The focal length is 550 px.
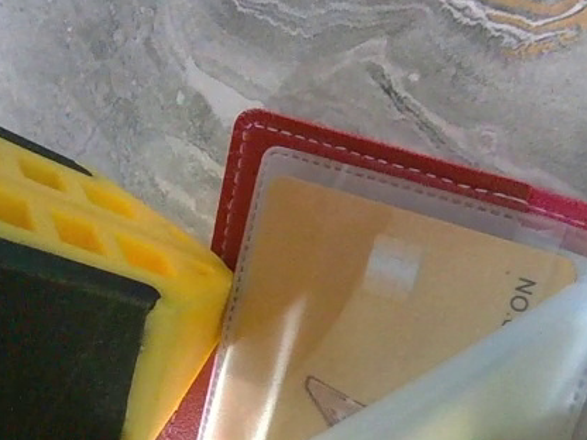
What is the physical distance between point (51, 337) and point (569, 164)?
0.262 feet

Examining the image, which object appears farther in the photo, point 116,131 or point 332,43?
point 116,131

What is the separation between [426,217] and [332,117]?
0.094 ft

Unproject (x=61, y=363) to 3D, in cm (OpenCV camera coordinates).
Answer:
(-3.1, 1.9, 7.3)

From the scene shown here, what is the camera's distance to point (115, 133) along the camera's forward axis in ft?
0.447

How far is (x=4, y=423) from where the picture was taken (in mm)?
72

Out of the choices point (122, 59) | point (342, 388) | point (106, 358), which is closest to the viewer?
point (106, 358)

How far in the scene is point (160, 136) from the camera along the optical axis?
0.129 meters

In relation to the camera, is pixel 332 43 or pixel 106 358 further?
pixel 332 43

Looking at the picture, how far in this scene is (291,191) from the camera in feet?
0.337

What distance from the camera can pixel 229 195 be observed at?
0.116 metres

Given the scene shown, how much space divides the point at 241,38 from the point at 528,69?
0.187 feet

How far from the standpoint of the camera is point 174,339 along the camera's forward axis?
83mm

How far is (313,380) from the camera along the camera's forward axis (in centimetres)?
9.9

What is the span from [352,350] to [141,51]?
84mm

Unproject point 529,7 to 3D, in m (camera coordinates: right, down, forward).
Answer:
(0.037, -0.033, 0.089)

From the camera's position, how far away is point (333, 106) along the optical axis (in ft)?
0.349

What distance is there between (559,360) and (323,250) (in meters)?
0.042

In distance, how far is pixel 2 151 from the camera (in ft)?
0.309

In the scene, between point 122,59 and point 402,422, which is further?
point 122,59

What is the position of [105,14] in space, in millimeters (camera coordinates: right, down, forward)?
(-45, -49, 136)

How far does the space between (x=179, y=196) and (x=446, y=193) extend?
0.062 metres

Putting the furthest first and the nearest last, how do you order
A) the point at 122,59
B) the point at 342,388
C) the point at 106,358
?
the point at 122,59, the point at 342,388, the point at 106,358
